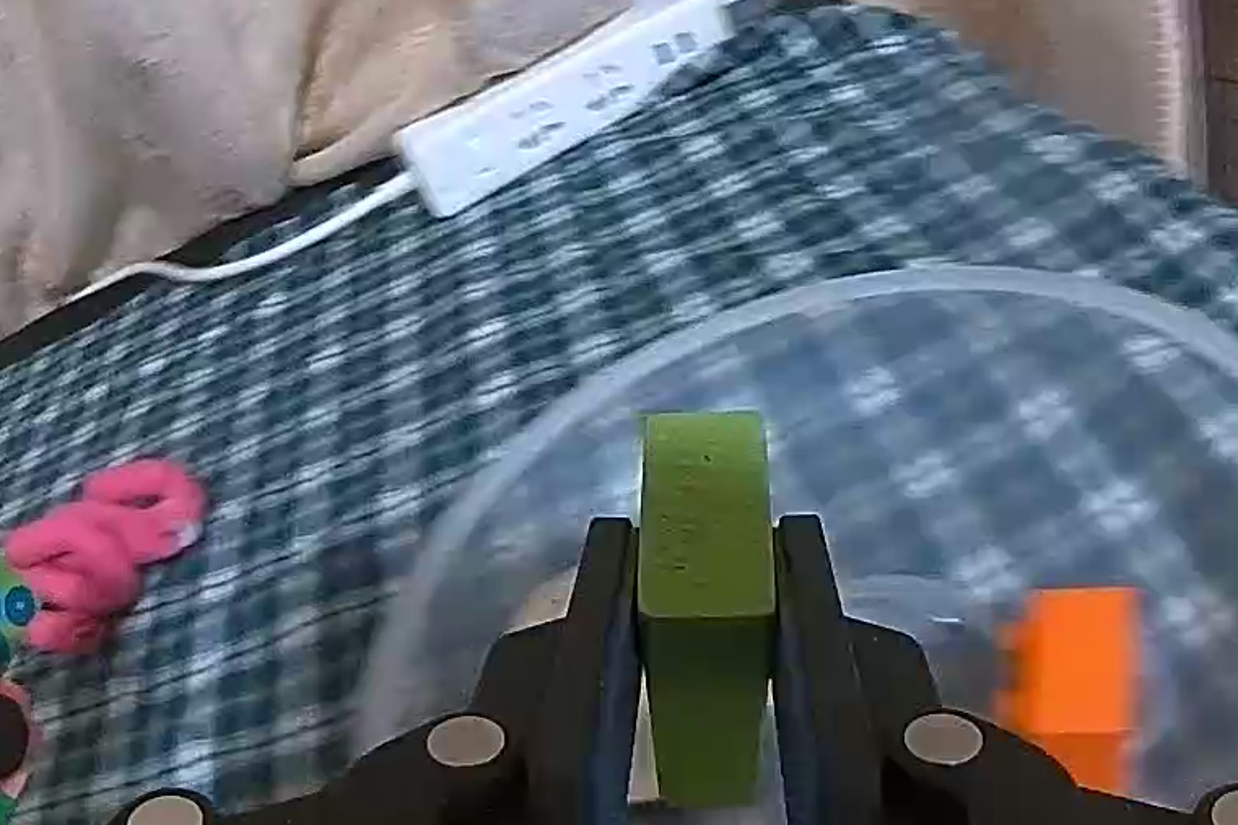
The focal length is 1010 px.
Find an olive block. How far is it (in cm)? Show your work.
Pixel: (705, 607)
Edge pixels: (640, 611), (775, 611)
Size in the image = 775 - 640 = 135 px
Real size ≈ 1.5 cm
Distance from the camera = focal length · real size / size in the image = 1010 · 1.5 / 135 = 11.2 cm
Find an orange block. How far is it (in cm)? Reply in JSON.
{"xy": [1076, 680], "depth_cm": 16.4}
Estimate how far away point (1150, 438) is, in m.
0.244
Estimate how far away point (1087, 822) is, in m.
0.067
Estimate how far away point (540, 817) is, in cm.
7.3
